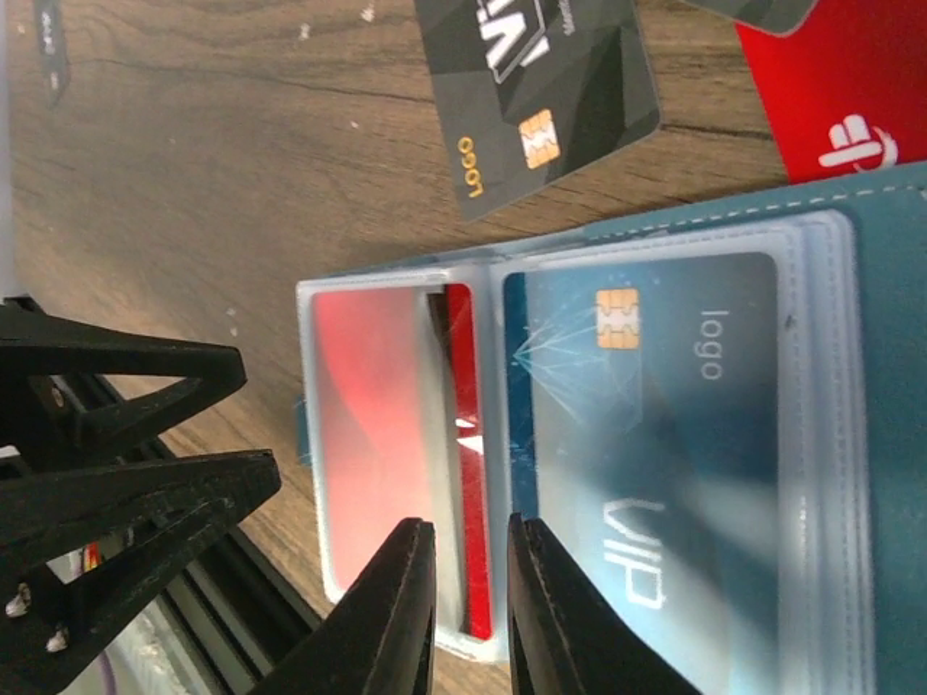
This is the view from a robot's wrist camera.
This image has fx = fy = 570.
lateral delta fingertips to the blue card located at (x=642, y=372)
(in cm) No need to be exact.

right: 3 centimeters

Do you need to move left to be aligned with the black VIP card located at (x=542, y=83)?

no

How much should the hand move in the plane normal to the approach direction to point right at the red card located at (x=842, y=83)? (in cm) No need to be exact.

right: 6 centimeters; up: 7 centimeters

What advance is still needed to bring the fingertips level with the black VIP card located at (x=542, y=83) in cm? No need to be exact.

approx. 7 centimeters

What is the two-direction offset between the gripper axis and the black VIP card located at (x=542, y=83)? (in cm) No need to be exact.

right: 2 centimeters; up: 7 centimeters

